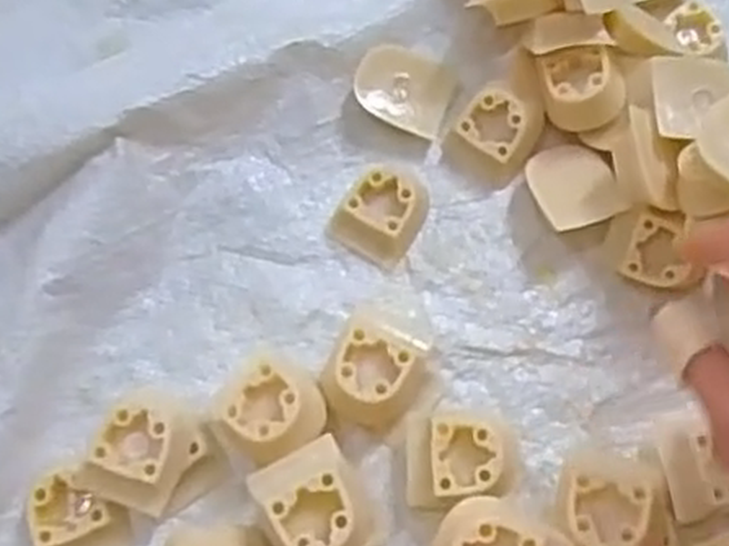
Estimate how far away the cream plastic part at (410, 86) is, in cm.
49.0
